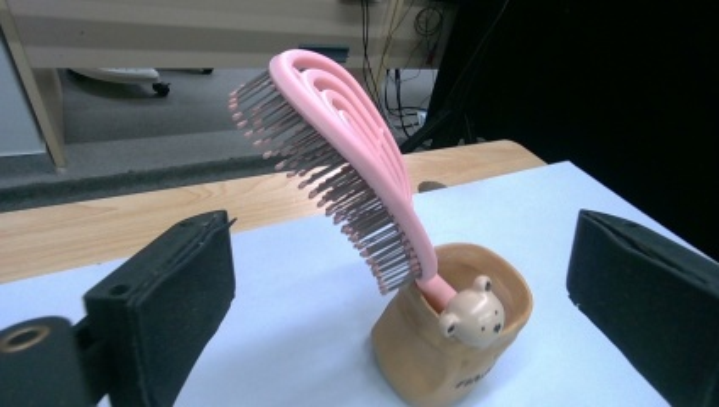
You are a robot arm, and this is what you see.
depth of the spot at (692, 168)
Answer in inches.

Approximately 36.2in.

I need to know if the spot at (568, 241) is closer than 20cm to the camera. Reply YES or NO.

NO.

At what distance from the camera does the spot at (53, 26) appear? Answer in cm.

Approximately 97.0cm.

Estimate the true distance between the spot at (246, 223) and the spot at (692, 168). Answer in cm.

Approximately 111.1cm.

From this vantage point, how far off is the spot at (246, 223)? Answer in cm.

Approximately 34.4cm.

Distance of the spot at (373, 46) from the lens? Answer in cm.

Approximately 149.8cm.

